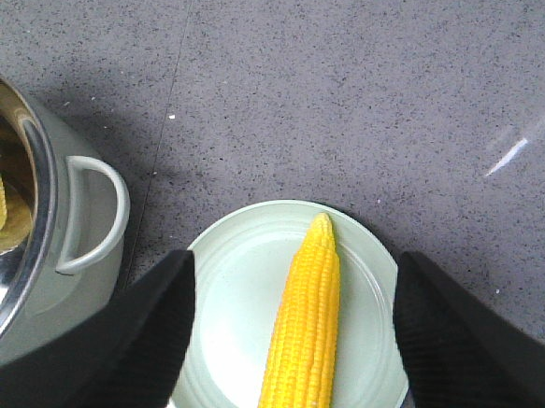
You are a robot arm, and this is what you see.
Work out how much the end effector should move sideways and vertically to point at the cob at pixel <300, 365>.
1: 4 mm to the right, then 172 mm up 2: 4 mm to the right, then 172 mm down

2

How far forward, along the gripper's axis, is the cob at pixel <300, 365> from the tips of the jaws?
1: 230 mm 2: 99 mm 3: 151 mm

3

